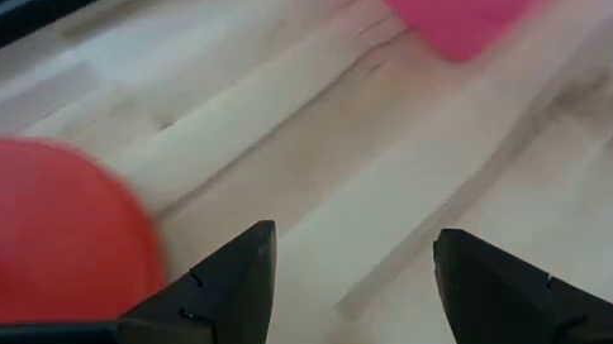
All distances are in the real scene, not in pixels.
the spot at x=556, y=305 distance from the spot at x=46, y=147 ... 21.2 centimetres
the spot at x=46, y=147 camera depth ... 19.6 centimetres
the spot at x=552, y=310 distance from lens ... 6.2 centimetres
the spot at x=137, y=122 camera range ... 23.0 centimetres
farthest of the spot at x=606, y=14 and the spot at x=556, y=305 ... the spot at x=606, y=14
